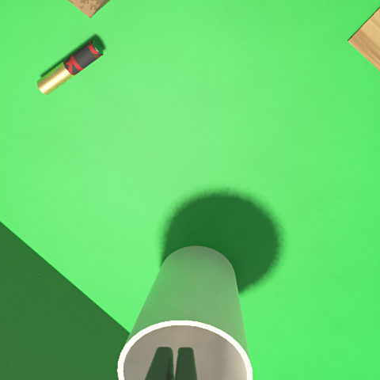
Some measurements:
Q1. How far are the pincers' tips from the cup? Round it.
A1. 0.24m

Q2. How far back from the lens is the battery? Round it.
A2. 0.38m

Q3. Quick one: is the battery leftward of the tool tip?
A3. Yep

